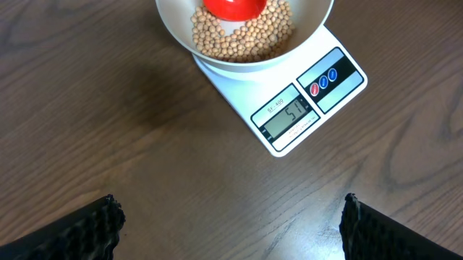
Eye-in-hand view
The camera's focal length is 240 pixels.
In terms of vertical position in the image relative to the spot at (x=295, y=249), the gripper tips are further up.
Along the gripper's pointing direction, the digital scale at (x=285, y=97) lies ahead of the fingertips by 20.3cm.
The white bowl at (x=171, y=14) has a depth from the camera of 23.5cm.
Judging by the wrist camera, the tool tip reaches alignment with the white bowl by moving up.
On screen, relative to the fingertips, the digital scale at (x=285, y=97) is higher.
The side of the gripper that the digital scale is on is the right.
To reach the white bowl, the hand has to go left.
